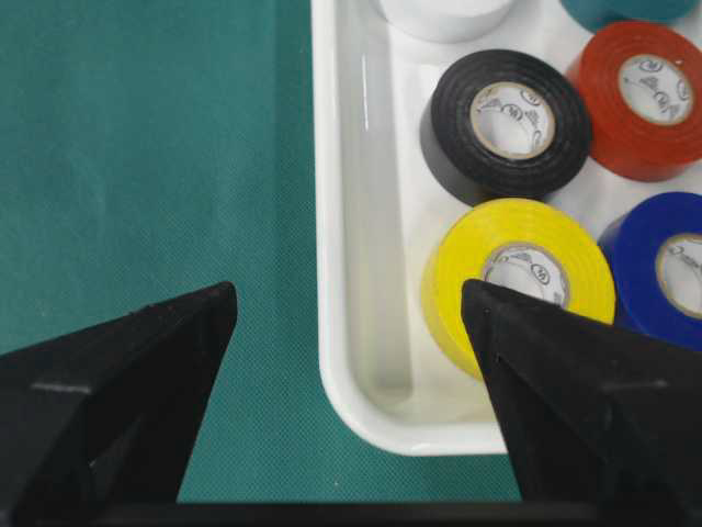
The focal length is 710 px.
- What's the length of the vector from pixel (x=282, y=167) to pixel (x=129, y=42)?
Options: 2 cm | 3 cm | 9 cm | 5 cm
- 9 cm
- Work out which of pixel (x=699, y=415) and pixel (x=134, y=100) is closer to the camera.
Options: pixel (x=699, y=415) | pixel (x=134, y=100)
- pixel (x=699, y=415)
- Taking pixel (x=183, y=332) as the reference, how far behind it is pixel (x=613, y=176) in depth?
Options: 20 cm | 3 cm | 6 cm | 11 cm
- 20 cm
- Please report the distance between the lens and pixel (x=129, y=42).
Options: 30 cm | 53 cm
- 30 cm
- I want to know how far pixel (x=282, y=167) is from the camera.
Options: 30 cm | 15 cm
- 30 cm
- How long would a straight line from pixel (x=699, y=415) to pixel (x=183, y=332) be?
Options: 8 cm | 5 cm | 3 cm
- 8 cm
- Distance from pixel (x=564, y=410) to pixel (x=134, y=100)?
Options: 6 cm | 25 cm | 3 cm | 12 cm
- 25 cm
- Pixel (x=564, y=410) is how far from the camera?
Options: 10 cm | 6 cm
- 10 cm
